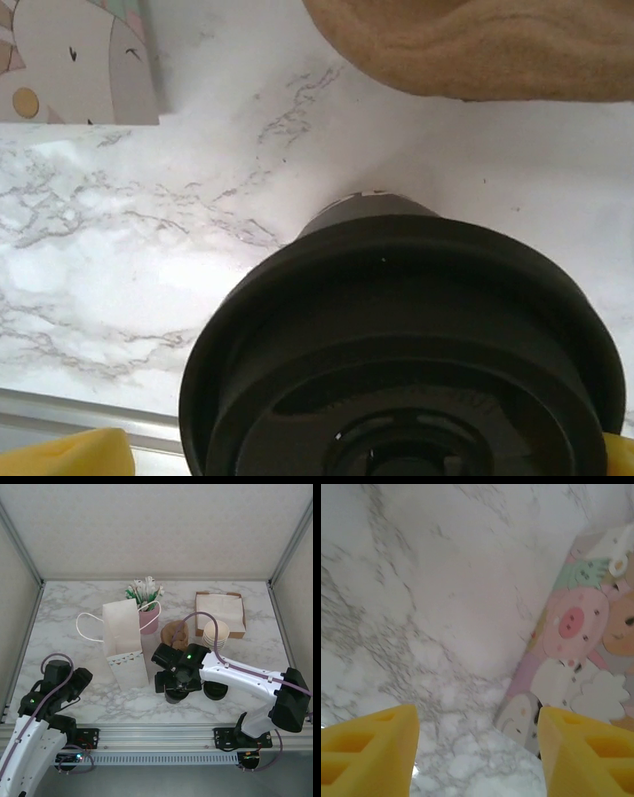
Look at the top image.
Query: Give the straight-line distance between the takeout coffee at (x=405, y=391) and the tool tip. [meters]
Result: 0.030
